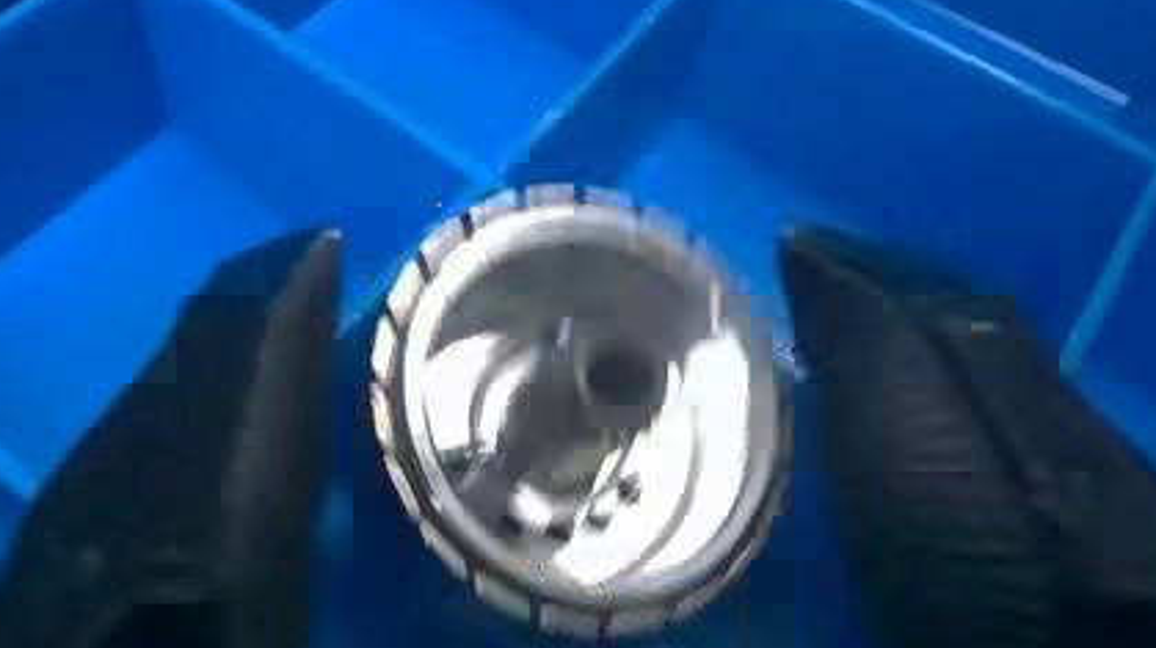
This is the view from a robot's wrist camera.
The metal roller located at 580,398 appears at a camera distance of 4in.
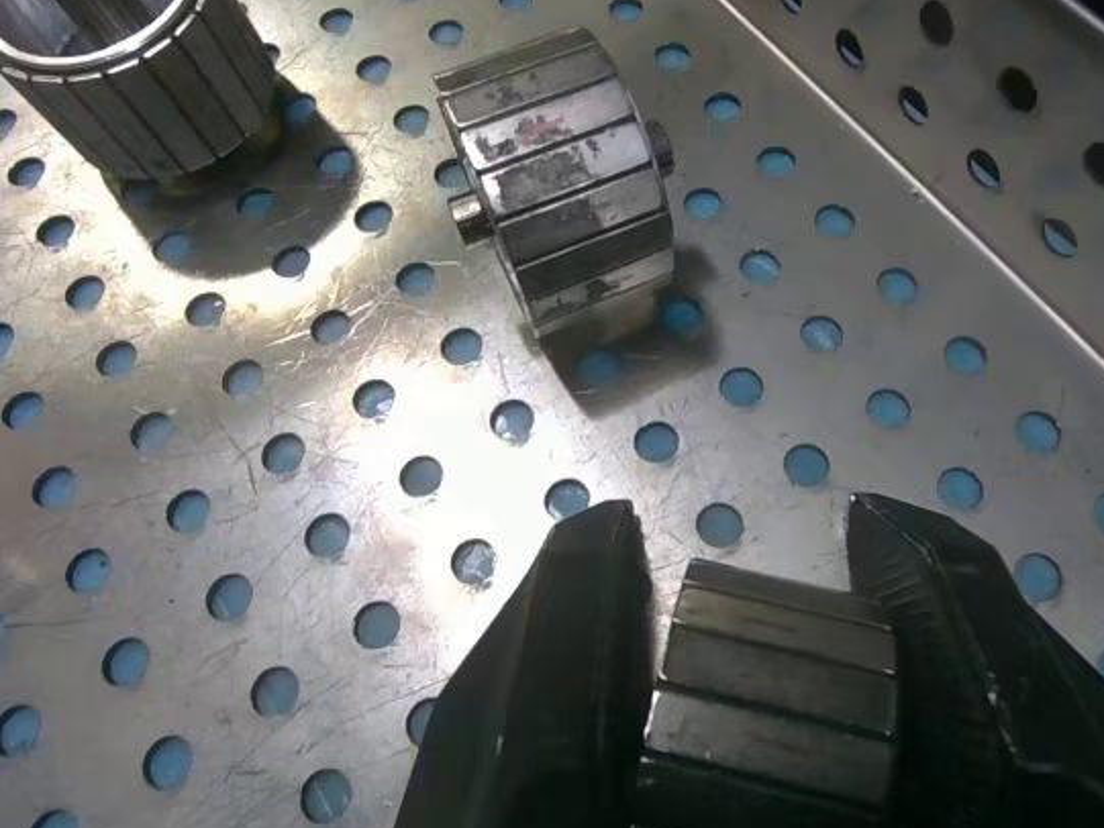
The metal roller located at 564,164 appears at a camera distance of 4in.
